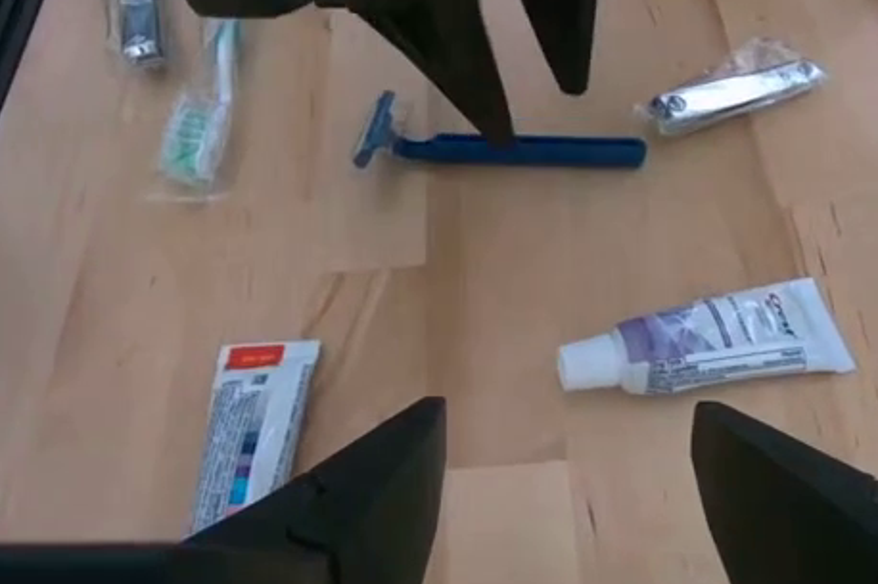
(1) the small toothpaste tube at (712, 341), width
(Unit: meters) Round it. Answer in JSON.
Solution: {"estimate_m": 0.03}
